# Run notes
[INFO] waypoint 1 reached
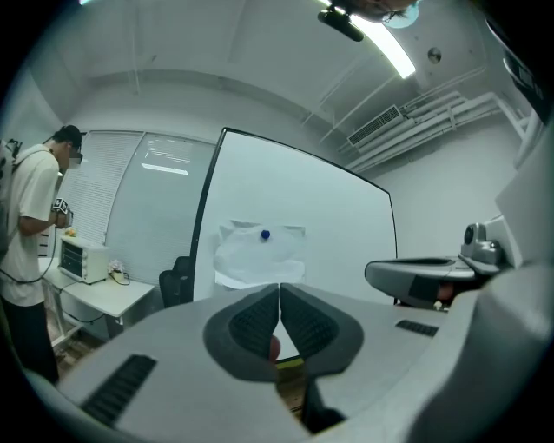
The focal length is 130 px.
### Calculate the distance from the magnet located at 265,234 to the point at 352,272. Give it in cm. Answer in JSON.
{"answer_cm": 41.6}

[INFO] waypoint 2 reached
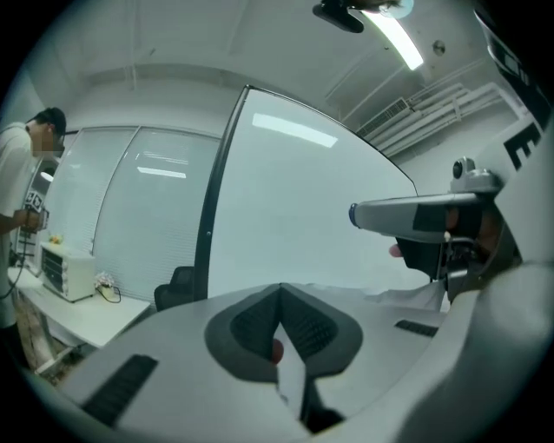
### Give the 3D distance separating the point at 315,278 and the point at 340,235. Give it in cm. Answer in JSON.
{"answer_cm": 10.2}

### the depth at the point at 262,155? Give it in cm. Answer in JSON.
{"answer_cm": 23.6}

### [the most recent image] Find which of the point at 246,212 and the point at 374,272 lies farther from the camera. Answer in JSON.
{"answer": "point at 374,272"}

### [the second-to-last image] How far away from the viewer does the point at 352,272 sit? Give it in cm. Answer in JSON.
{"answer_cm": 50.3}

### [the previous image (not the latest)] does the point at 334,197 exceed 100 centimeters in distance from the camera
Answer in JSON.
{"answer": false}

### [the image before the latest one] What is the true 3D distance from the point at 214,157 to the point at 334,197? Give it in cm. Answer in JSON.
{"answer_cm": 50.7}

